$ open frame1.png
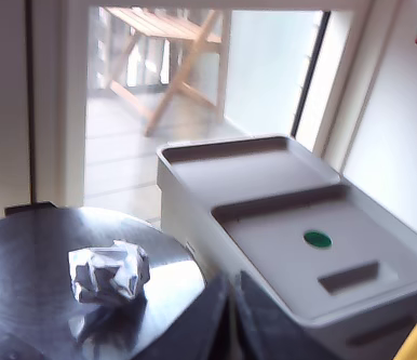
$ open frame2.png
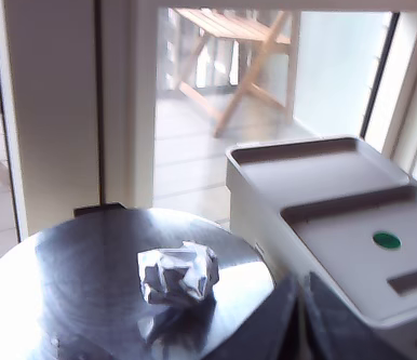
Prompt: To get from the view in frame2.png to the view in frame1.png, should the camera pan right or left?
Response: Right

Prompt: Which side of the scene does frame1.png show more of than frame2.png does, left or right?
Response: Right

